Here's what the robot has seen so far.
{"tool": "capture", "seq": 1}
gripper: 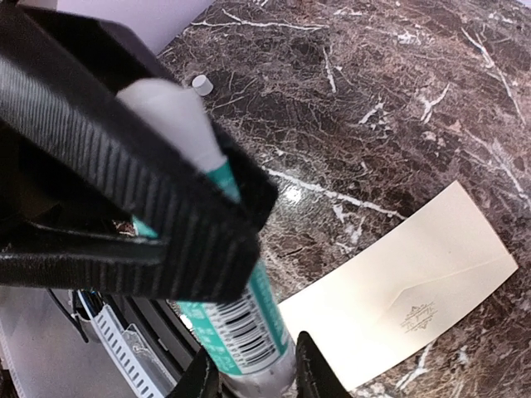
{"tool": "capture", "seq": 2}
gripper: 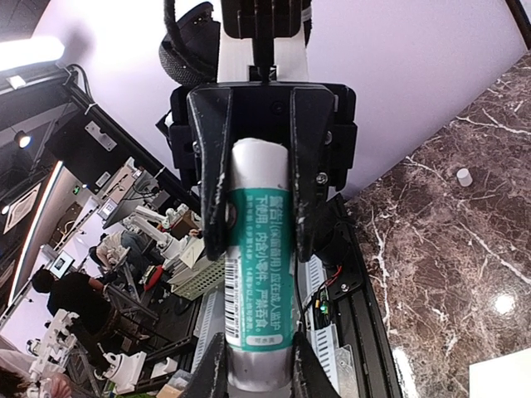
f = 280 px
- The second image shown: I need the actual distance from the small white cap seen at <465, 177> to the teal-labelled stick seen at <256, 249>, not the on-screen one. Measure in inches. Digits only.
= 18.7
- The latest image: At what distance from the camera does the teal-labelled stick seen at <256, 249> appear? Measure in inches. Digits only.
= 3.3
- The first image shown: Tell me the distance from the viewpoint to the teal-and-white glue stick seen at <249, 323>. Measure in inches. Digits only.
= 2.3
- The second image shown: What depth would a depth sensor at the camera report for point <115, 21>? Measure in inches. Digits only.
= 20.3
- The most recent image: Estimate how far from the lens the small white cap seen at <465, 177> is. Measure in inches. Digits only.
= 15.6
